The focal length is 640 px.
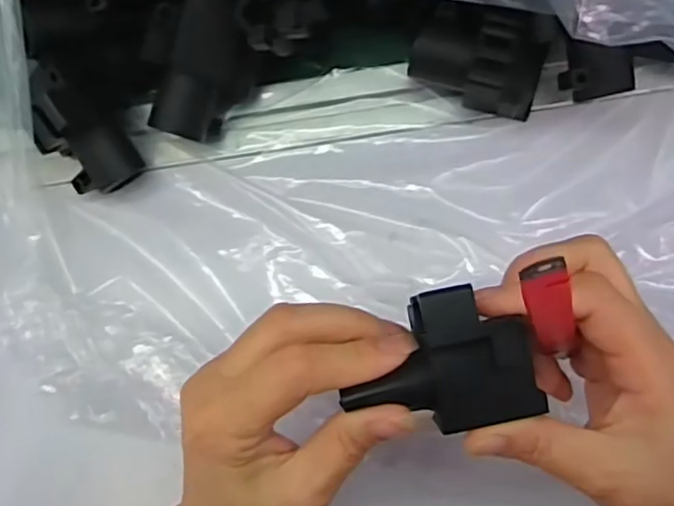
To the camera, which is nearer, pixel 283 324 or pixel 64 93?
pixel 283 324

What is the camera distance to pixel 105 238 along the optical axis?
36.7 cm

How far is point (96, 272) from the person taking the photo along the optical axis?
0.360 metres

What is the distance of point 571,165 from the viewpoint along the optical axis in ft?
1.129

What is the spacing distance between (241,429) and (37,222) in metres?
0.209

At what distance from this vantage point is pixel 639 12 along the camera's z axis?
269 millimetres

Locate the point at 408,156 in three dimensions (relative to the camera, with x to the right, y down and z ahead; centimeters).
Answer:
(4.0, -5.3, 36.0)

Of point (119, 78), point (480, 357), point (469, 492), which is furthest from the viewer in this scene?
point (119, 78)

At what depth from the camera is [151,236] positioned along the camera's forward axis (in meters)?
0.368

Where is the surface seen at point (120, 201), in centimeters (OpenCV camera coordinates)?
(-12.5, -2.9, 37.3)

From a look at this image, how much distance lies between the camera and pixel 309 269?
0.359m

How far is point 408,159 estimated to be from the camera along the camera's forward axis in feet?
1.177

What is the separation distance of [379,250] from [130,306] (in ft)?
0.464

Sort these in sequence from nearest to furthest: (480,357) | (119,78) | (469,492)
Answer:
(480,357)
(469,492)
(119,78)

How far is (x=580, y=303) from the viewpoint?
0.214m

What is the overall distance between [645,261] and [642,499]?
0.156 meters

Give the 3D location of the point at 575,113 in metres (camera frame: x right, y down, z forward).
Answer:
(0.134, -0.078, 0.363)

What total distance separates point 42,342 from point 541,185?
0.904 feet

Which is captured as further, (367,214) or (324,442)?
(367,214)

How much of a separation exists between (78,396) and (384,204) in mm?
194

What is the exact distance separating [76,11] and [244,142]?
4.28 inches

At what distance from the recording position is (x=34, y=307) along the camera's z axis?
332mm

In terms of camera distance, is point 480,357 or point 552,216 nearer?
point 480,357
